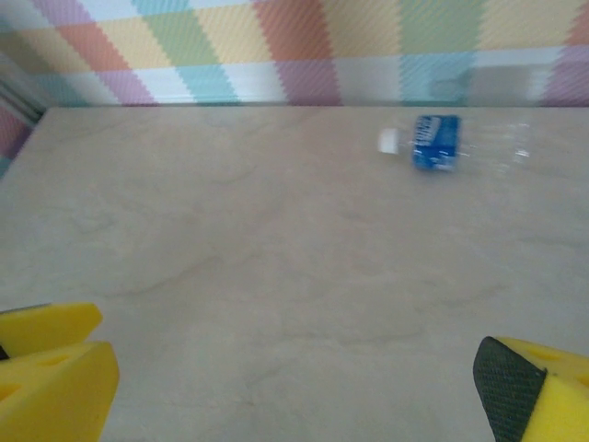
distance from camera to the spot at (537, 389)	0.071 m.
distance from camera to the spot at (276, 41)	0.484 m.
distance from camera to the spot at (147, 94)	0.655 m.
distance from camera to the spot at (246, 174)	0.537 m.
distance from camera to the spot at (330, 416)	0.364 m.
